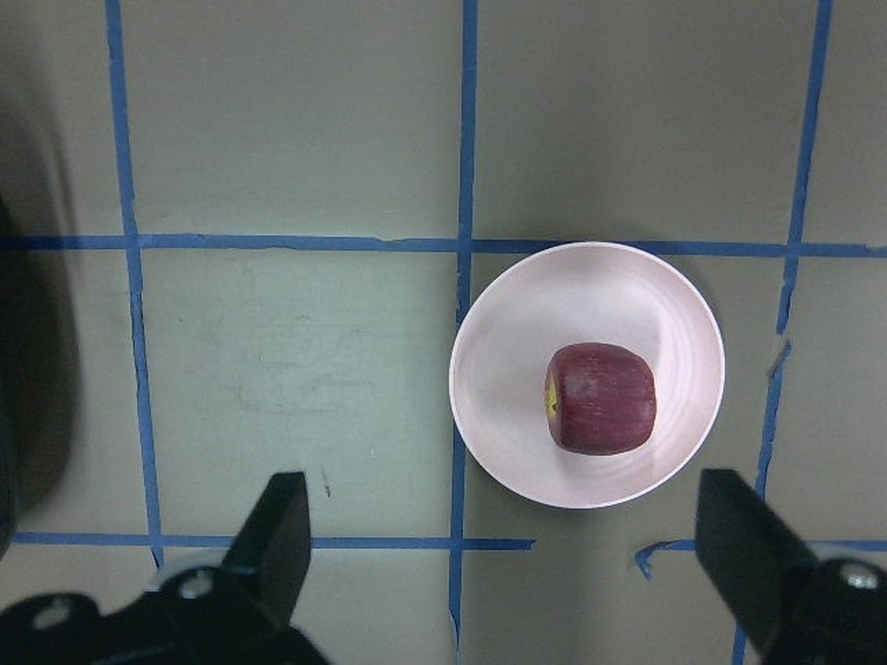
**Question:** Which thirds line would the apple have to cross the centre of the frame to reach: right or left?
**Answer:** left

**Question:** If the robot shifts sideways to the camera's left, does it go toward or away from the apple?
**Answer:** away from

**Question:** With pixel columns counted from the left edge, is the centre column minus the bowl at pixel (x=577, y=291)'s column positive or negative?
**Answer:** negative

